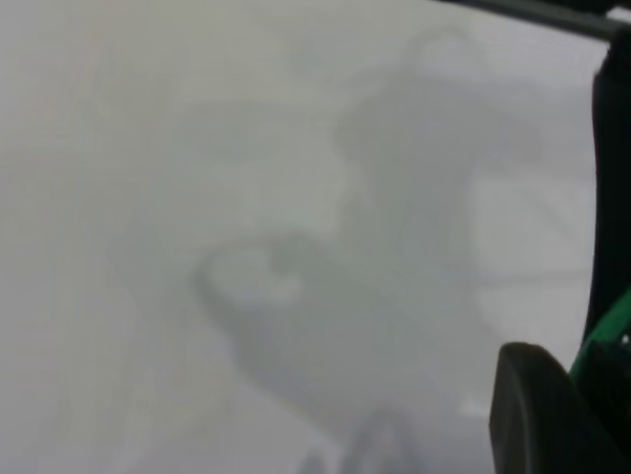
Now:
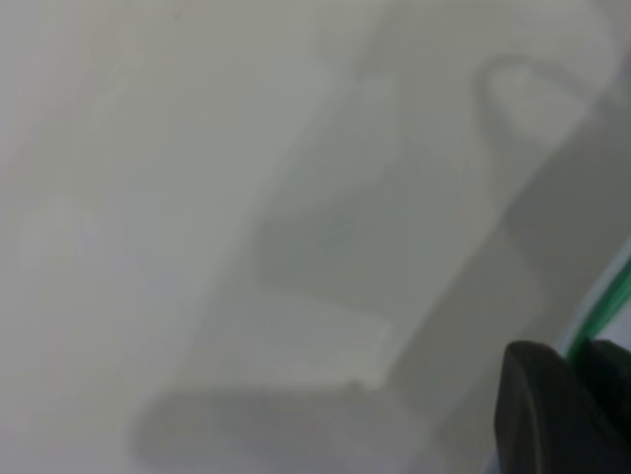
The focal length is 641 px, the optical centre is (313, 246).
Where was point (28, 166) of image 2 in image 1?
out of view
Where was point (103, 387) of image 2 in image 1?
out of view
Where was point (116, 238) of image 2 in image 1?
out of view
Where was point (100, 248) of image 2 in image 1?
out of view
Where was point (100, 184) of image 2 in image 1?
out of view
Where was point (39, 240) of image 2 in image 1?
out of view
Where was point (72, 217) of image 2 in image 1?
out of view
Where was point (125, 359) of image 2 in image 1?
out of view
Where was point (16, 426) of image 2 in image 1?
out of view
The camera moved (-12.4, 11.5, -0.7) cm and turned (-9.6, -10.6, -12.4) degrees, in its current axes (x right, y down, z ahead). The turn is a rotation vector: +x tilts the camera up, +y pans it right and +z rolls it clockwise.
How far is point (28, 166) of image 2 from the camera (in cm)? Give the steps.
Match in image 1: out of view, so can't triangulate
Depth ≈ 24.6 cm
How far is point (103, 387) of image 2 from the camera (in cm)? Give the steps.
Match in image 1: out of view, so can't triangulate
Depth ≈ 22.9 cm
